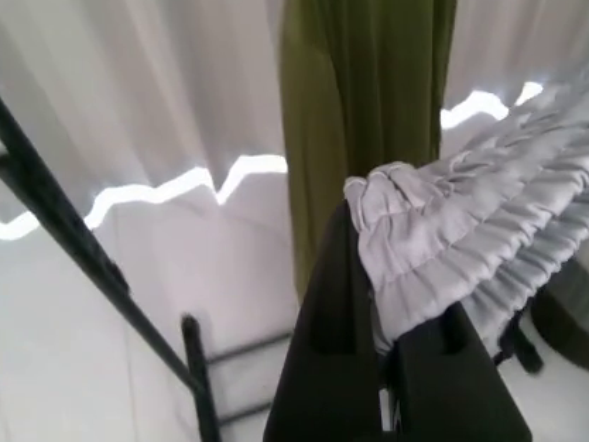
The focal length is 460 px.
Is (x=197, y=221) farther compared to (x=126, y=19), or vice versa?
(x=197, y=221)

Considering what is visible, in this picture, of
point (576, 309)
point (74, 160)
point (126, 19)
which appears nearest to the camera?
point (576, 309)

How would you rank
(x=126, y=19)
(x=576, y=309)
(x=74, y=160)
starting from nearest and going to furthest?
(x=576, y=309) → (x=126, y=19) → (x=74, y=160)

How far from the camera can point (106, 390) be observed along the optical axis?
104.5cm

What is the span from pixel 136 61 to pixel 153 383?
2.422 ft

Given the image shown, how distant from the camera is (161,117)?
1231 millimetres

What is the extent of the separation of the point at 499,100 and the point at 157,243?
1.20 m

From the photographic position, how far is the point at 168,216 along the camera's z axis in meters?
1.35

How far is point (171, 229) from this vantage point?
4.331 ft

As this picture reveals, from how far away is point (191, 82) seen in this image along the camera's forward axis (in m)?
1.17

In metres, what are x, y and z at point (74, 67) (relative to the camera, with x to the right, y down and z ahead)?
(-0.494, -0.347, 1.071)

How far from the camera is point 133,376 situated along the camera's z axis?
1.06 m

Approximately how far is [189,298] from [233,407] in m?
0.30

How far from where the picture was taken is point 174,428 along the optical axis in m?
0.98

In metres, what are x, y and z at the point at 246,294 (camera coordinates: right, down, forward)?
(-0.119, 0.187, 1.172)

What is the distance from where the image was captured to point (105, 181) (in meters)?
1.35

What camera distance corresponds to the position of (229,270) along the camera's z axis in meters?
1.22

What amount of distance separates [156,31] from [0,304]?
0.78 metres

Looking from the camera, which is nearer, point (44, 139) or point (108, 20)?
point (108, 20)

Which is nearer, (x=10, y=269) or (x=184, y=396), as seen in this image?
(x=184, y=396)

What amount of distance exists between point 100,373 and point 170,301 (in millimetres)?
219

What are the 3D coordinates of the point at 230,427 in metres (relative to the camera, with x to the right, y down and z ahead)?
(-0.132, 0.436, 0.977)

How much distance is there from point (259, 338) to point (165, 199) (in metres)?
0.54
